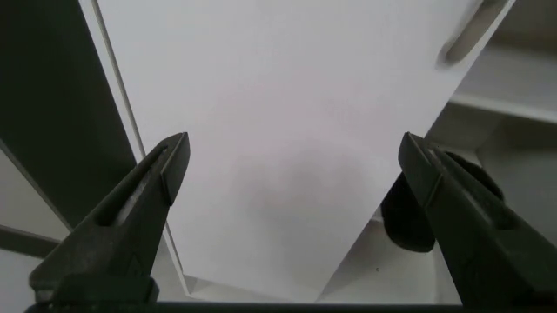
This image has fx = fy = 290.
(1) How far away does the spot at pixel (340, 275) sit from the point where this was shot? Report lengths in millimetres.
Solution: 512 millimetres
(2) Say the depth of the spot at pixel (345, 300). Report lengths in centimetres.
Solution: 49.5 centimetres
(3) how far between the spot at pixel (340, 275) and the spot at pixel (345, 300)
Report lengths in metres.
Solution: 0.042 metres
